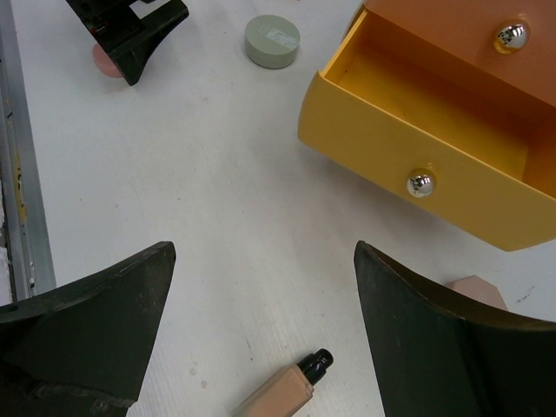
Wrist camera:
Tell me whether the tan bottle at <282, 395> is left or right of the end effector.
Right.
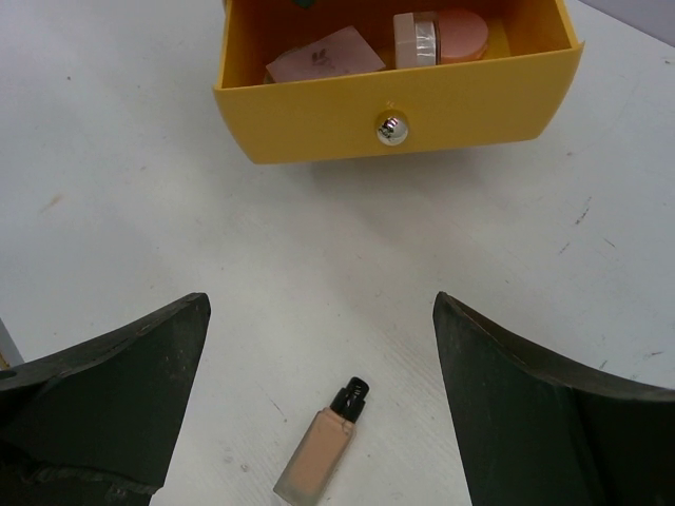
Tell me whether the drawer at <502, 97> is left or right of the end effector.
Right.
